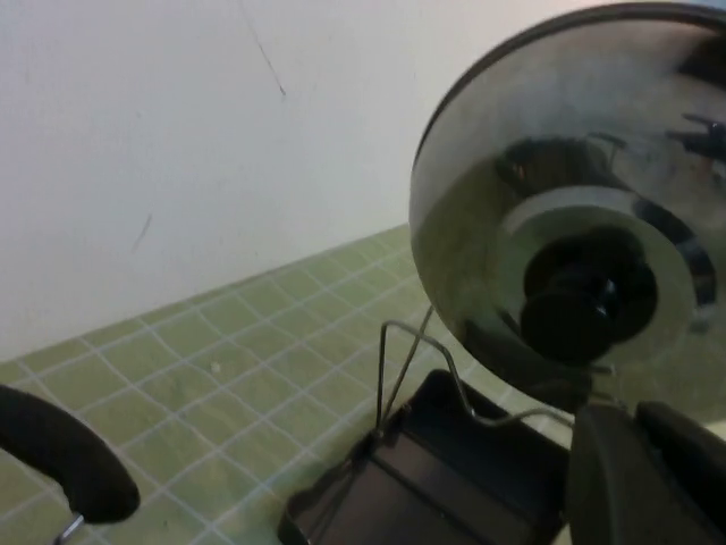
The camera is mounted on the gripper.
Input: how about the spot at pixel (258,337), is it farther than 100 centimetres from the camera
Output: no
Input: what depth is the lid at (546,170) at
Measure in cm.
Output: 24.5 centimetres
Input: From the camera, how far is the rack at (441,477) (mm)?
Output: 530 millimetres
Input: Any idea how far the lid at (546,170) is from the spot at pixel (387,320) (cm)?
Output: 46.9 centimetres
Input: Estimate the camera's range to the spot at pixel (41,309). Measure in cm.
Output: 50.5 centimetres
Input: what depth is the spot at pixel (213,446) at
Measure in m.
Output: 0.491 metres
